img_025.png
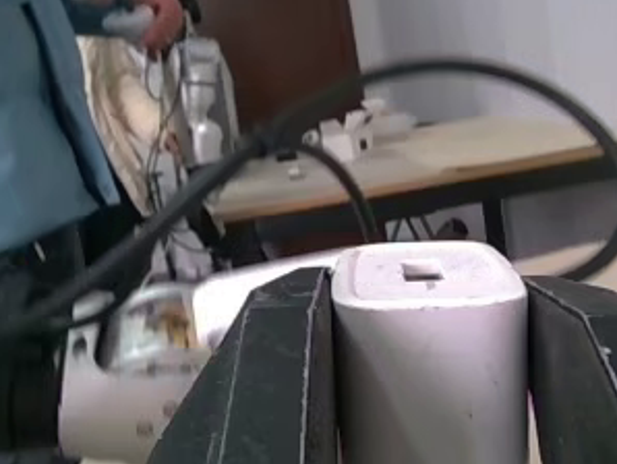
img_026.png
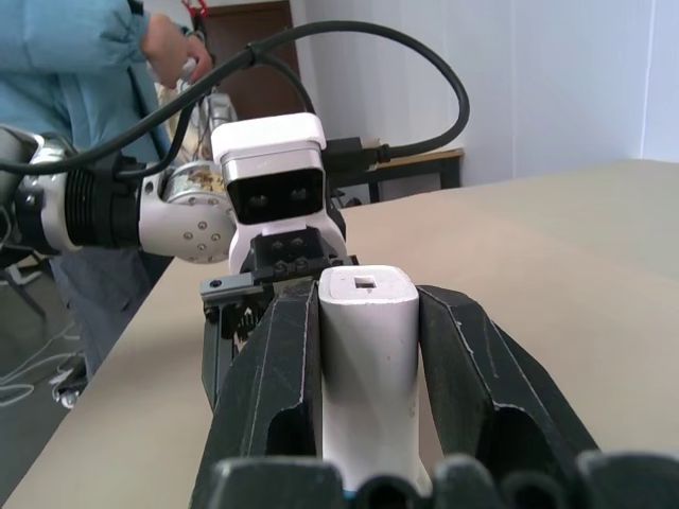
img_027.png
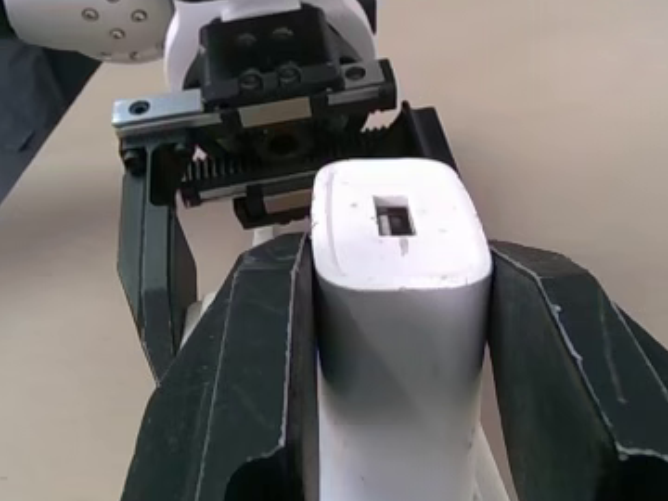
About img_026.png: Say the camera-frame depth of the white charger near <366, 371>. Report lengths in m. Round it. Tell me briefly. The depth is 0.09 metres.
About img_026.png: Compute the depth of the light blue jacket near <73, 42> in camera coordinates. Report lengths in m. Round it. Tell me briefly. About 0.71 metres from the camera.
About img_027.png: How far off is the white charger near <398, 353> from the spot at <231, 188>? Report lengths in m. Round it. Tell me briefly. Best guess: 0.12 metres.
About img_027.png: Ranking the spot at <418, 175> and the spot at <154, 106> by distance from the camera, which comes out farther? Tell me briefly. The spot at <154, 106> sits farther back.
